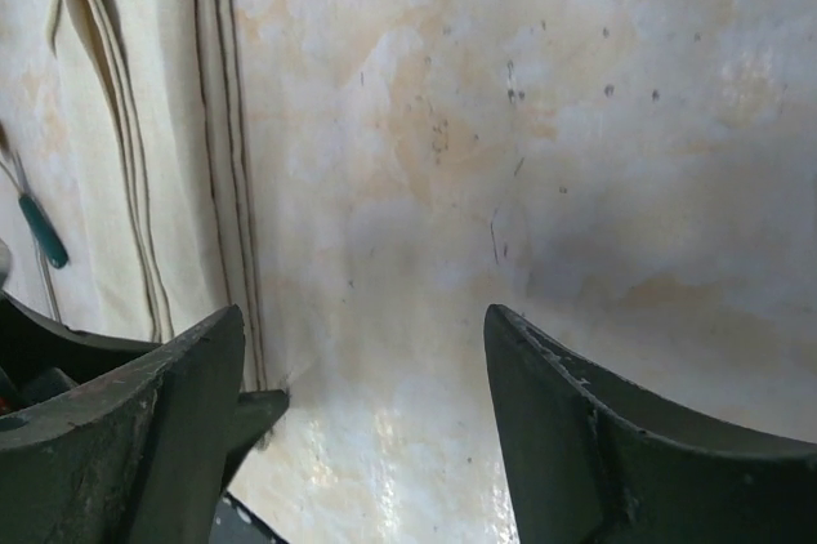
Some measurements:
The correct sideways move for the gripper to line up with the teal handle is to the left.
The depth of the teal handle relative to the cloth seen at column 141, row 25, from the camera's perspective: farther.
The way the teal handle must go, vertically in the frame, to land at the cloth seen at column 141, row 25 is up.
to get centred horizontally in the frame, the cloth seen at column 141, row 25 needs to go right.
